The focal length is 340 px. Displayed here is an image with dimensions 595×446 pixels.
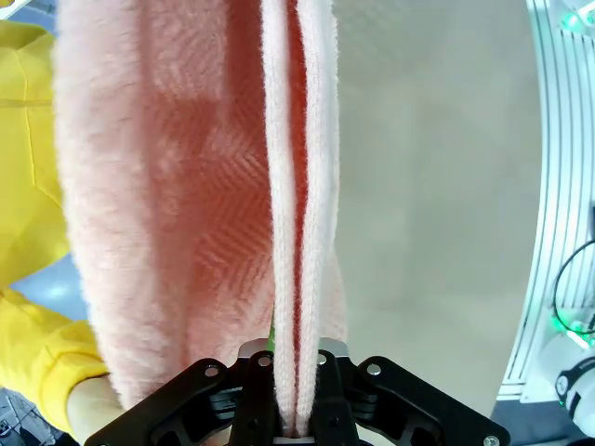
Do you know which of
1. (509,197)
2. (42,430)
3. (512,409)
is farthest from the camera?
(42,430)

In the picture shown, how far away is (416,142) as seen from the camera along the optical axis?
0.450 metres

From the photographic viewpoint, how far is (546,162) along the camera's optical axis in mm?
520

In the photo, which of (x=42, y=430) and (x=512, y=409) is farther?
(x=42, y=430)

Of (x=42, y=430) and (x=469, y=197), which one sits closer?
(x=469, y=197)

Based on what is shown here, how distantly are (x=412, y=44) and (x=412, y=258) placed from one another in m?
0.320

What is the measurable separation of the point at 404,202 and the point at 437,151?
0.087 metres

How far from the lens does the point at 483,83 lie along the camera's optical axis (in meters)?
0.409

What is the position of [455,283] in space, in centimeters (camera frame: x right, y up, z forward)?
(24.0, -8.4, 46.8)

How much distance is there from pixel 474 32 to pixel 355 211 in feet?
1.105

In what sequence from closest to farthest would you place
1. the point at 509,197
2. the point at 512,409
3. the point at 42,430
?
the point at 509,197 < the point at 512,409 < the point at 42,430

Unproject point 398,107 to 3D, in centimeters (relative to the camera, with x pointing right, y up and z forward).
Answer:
(14.6, 17.3, 44.7)

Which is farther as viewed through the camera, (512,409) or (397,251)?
(512,409)

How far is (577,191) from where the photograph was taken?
51.0cm

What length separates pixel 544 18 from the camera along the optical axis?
46.0 cm

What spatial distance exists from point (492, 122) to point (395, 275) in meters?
0.272

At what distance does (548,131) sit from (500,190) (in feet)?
0.809

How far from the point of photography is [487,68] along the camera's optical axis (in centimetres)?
40.3

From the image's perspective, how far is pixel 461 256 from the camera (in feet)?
1.506

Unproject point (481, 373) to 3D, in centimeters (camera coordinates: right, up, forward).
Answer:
(31.5, -24.8, 47.8)

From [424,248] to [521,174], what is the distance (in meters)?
0.189

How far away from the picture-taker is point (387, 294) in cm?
49.5

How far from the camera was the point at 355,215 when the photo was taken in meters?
0.487
